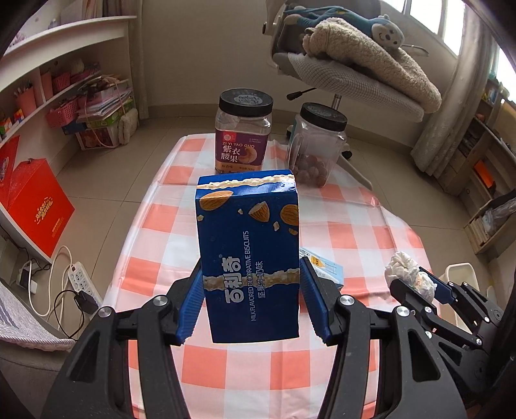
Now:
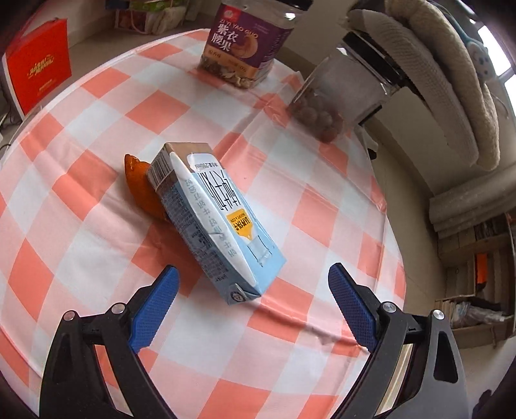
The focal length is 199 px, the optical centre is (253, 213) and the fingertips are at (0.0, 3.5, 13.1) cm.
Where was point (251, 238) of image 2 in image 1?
[324, 266]
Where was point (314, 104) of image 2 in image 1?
[303, 166]
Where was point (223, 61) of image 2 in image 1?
[235, 169]
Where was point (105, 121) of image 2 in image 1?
[191, 246]
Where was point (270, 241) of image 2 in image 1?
[331, 262]
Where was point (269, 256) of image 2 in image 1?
[335, 269]
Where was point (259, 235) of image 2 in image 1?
[325, 263]
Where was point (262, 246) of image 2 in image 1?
[330, 266]
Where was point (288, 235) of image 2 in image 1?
[335, 254]
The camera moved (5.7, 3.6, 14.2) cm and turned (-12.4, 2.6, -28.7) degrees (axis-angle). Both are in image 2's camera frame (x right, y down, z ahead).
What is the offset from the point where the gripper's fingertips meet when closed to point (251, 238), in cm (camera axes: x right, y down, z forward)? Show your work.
In image 1: (324, 266)
Lens distortion: too large to triangulate
Depth by eye: about 13.6 cm
Right of the camera = (x - centre x) * depth / focal length = (251 - 253) * 13.6 / 199 = -0.1 cm
Down from the camera = (y - centre y) * depth / focal length = (238 - 213) * 13.6 / 199 = 1.7 cm
From the fingertips = (right, down, depth) - fingertips = (-0.1, 1.7, 13.6) - (0.0, 3.5, 13.1) = (-0.1, -1.8, 0.5) cm
Would closing now pinch that exact spot? maybe
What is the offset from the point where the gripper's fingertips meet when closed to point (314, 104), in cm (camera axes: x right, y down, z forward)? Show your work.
In image 1: (303, 166)
Lens distortion: too large to triangulate
Depth by eye: about 24.3 cm
Right of the camera: about 8.7 cm
Down from the camera: about -15.5 cm
From the fingertips = (right, down, depth) - fingertips = (8.7, -15.5, 24.3) - (0.0, 3.5, 13.1) = (8.7, -19.0, 11.2) cm
Would closing now pinch that exact spot? no
